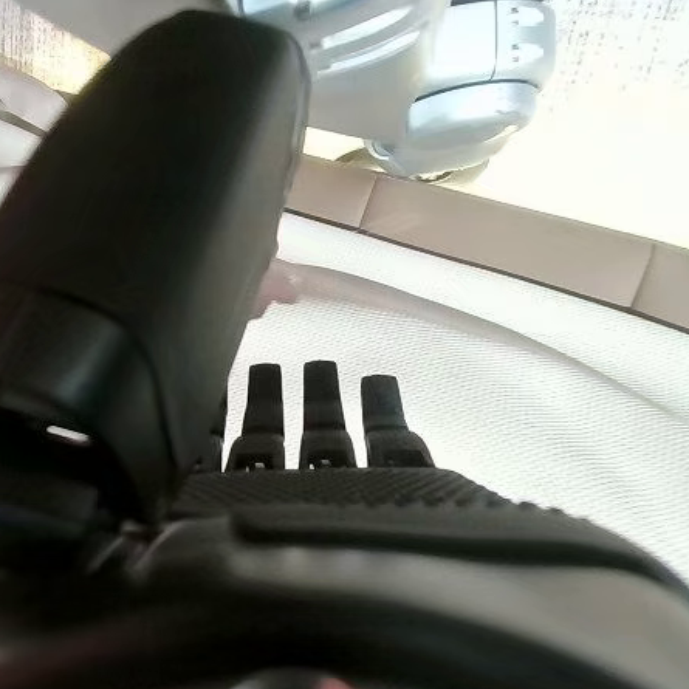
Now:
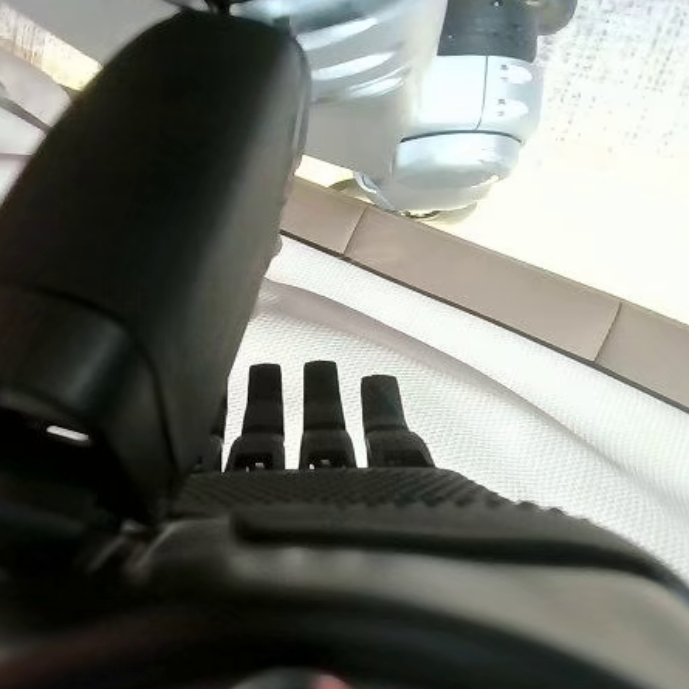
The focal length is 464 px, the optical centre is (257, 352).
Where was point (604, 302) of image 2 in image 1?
[636, 246]
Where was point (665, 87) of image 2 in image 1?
[676, 14]
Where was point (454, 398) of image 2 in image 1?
[489, 361]
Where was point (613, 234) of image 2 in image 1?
[636, 174]
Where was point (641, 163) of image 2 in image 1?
[659, 96]
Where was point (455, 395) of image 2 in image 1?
[490, 358]
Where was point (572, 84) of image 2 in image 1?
[578, 23]
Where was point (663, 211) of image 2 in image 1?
[686, 144]
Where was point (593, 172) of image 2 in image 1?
[609, 112]
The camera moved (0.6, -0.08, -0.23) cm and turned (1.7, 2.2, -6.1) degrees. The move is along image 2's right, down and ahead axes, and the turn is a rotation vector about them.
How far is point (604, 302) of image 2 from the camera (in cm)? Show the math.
Same point in image 1: (636, 246)
Lens distortion: small
Corrected for the turn = (636, 246) rotated by (-1.7, -2.2, 6.1) degrees = (613, 302)
Parallax in x = 613 - 604 = 9 px, too small to triangulate
Depth by eye ≈ 39.6 cm
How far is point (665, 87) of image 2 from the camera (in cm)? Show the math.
Same point in image 1: (676, 14)
Lens distortion: small
Corrected for the turn = (676, 14) rotated by (-1.7, -2.2, 6.1) degrees = (668, 88)
Parallax in x = 668 - 665 = 3 px, too small to triangulate
Depth by eye ≈ 51.6 cm
